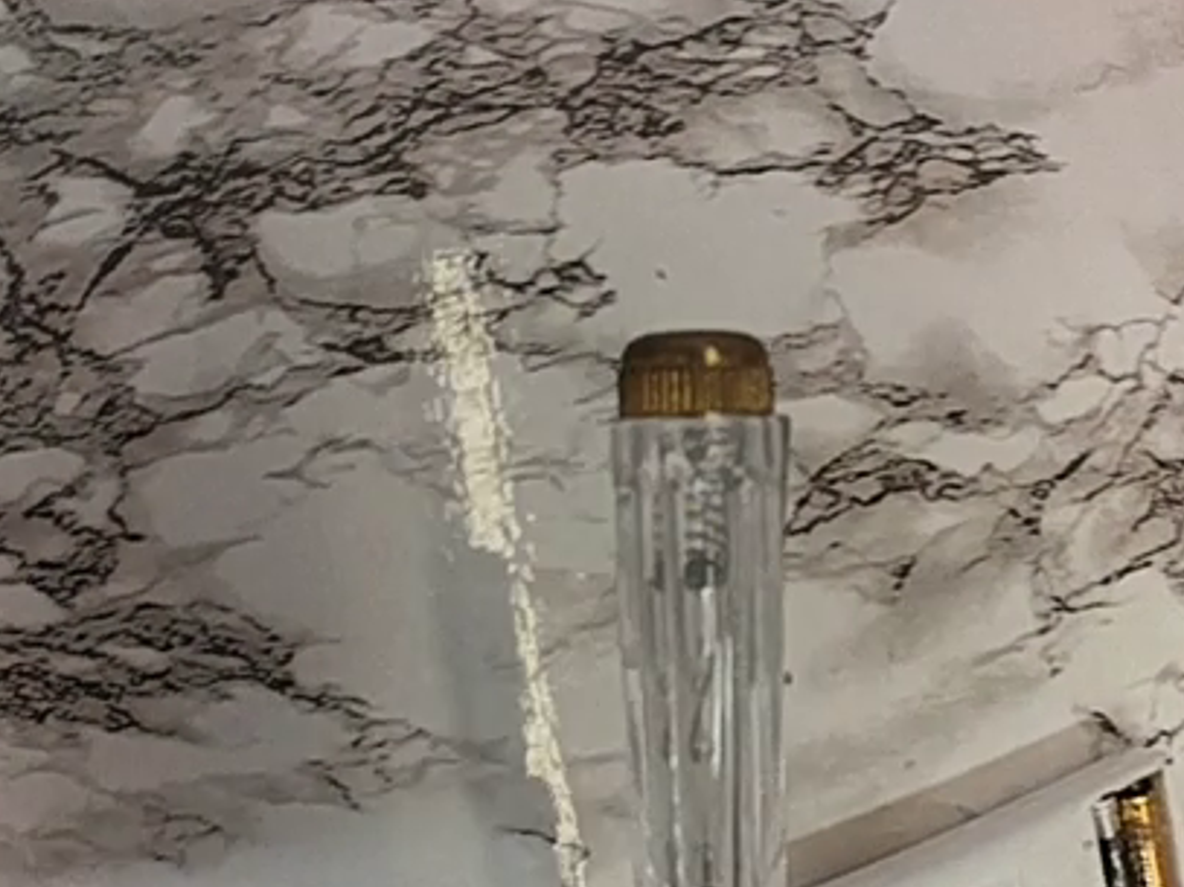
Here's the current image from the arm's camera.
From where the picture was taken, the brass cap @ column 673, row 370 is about 0.08 m away.
